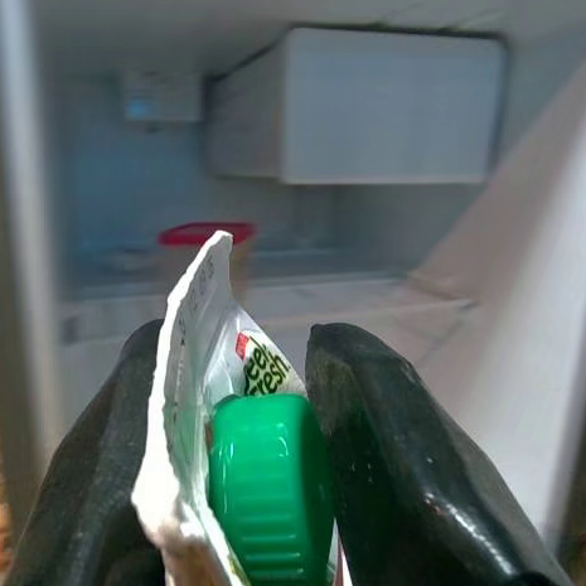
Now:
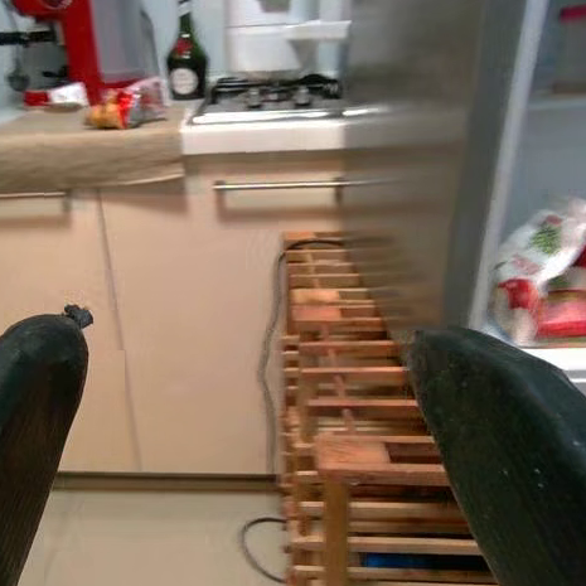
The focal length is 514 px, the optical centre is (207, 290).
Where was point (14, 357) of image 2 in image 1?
on the gripper
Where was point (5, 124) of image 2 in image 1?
out of view
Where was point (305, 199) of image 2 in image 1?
hidden
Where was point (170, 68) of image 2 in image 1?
out of view
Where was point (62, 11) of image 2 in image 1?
out of view
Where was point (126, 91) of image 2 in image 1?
out of view
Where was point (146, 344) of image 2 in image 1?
out of view
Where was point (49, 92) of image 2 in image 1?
out of view
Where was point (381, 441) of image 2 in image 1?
out of view
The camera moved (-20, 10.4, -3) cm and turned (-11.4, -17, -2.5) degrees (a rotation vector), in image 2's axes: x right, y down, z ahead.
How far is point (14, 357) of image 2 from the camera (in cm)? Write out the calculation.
Match in image 1: it moves with the camera, so can't triangulate
Depth: about 7.5 cm
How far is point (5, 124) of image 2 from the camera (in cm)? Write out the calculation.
Match in image 1: out of view, so can't triangulate
Depth: about 89.8 cm
